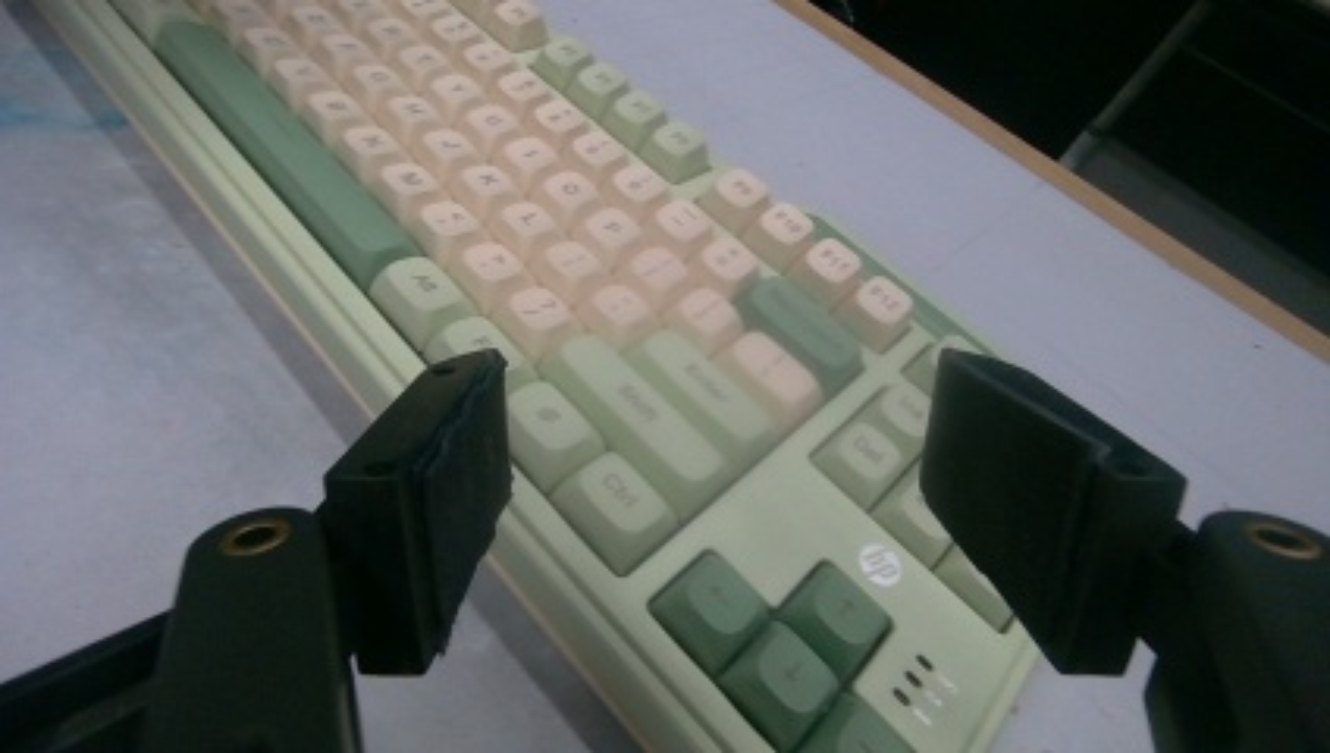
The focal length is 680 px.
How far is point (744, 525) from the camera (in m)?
0.152
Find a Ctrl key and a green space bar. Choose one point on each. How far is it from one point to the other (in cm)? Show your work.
Ctrl key: pixel (606, 500), depth ≈ 14.1 cm
Green space bar: pixel (349, 221), depth ≈ 17.1 cm
Difference in the image plane ≈ 9.4 cm
Depth difference = 17.1 - 14.1 = 3.0 cm
Total distance = sqrt(difference in the image plane^2 + depth difference^2) = sqrt(9.4^2 + 3.0^2) = 9.9 cm
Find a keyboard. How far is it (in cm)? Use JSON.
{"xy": [468, 199], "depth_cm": 19.1}
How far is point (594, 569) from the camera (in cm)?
13.8
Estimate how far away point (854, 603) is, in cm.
14.1
